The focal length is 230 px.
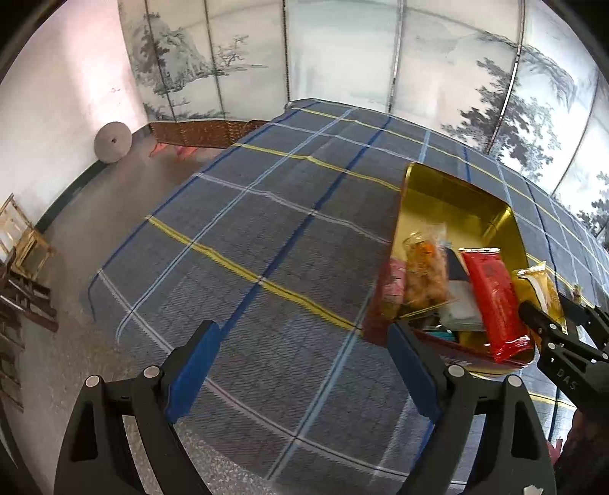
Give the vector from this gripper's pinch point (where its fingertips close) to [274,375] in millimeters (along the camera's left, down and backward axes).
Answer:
(24, 60, -43)

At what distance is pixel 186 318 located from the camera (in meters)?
0.202

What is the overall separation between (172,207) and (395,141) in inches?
16.76

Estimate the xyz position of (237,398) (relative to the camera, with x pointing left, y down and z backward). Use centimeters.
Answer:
(5.4, 11.3, -16.1)

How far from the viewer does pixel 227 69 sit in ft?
3.061

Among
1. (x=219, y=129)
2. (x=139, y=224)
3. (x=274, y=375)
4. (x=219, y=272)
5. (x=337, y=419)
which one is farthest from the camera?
(x=219, y=129)

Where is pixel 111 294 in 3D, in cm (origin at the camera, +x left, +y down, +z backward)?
(23.3, 4.3, -21.2)

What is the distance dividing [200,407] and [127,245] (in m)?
0.235

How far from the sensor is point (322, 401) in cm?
16.1

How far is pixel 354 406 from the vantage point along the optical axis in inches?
6.23

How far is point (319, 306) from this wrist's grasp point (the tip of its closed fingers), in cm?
8.2

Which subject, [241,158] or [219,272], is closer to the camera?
[219,272]

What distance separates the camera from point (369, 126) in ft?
1.468

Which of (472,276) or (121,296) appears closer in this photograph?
(472,276)

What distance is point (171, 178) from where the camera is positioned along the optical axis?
1.443 m

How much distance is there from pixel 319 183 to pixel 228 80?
1206 millimetres

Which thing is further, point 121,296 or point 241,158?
point 241,158

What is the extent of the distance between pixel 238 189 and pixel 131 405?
0.301m

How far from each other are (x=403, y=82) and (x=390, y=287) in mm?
1002

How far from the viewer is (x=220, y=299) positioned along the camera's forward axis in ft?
0.706

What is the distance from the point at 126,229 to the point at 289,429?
5.091 ft

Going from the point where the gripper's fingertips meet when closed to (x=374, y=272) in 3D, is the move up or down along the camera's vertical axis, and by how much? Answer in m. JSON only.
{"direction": "up", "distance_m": 0.021}

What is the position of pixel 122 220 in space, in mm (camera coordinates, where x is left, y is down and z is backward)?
(1223, -259, -1226)

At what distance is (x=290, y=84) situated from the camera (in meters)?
0.903

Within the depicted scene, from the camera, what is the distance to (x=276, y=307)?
8.29 inches

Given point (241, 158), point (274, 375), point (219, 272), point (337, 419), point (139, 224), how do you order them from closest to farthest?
point (337, 419) < point (274, 375) < point (219, 272) < point (139, 224) < point (241, 158)

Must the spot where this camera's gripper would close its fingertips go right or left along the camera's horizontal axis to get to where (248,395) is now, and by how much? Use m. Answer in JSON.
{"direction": "left", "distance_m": 0.044}
